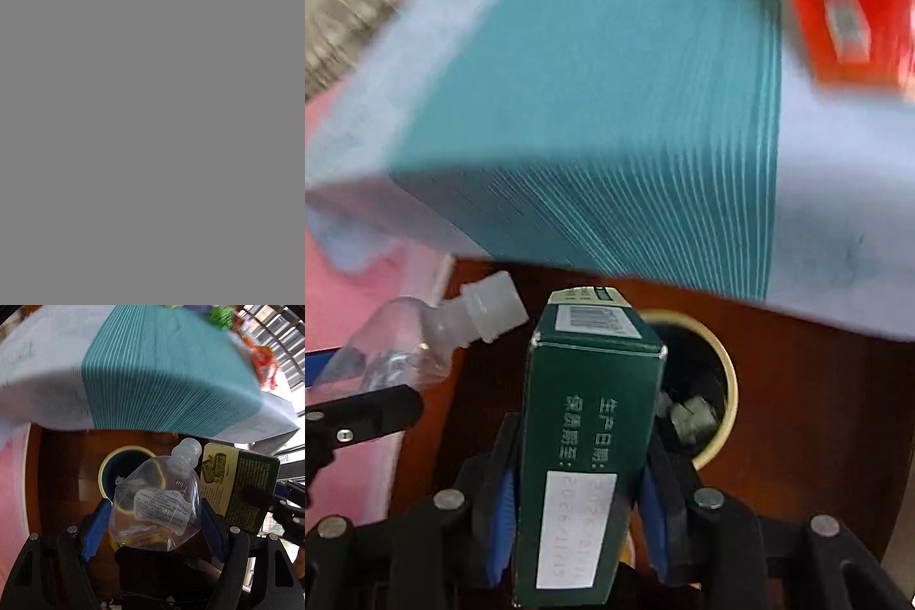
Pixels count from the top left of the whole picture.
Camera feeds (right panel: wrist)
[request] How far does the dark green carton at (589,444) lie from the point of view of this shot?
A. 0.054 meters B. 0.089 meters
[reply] B
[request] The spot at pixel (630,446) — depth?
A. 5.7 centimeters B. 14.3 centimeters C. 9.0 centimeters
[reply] C
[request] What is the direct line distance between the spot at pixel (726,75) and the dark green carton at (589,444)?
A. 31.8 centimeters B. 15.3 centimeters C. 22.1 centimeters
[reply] B
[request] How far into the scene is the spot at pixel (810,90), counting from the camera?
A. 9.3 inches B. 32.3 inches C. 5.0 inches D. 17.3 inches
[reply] C
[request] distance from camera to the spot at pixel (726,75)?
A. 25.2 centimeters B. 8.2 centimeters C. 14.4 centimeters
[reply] C
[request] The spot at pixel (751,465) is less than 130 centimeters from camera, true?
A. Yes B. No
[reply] A
